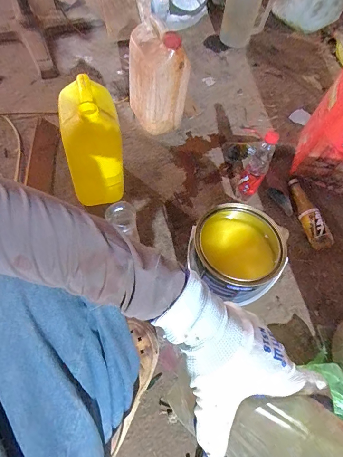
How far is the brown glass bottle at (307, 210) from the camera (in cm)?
85.5
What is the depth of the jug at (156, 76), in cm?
90.0
